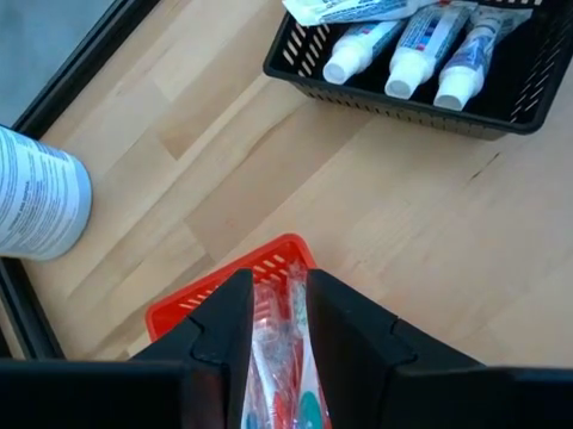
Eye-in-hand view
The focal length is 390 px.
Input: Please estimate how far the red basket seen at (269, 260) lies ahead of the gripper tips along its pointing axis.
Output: around 0.110 m
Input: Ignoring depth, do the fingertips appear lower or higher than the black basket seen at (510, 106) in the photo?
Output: lower
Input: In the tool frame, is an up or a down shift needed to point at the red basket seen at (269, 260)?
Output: down
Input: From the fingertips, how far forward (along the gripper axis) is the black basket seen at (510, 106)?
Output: around 0.142 m
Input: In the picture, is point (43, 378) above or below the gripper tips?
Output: below
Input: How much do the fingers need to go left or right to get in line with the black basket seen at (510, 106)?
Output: right by 0.150 m
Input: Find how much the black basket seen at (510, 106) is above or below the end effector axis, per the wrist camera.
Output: up by 0.040 m
